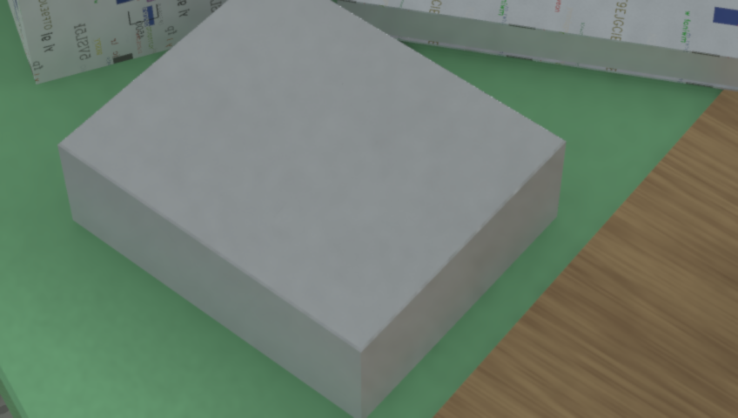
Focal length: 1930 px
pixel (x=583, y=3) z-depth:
81.0 cm
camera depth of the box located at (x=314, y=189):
71.6 cm
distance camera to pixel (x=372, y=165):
72.3 cm
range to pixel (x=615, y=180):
78.1 cm
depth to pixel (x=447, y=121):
73.6 cm
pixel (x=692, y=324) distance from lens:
73.6 cm
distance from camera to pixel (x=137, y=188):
71.7 cm
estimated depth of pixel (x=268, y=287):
69.0 cm
